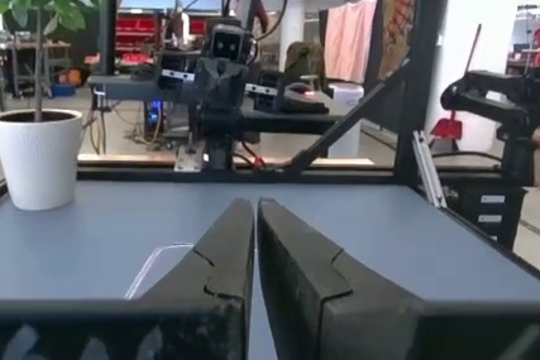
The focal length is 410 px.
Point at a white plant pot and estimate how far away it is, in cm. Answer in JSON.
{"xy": [38, 145], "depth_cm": 58.1}
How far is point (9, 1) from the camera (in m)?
0.511
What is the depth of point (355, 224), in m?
0.605
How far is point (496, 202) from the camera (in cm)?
78.1
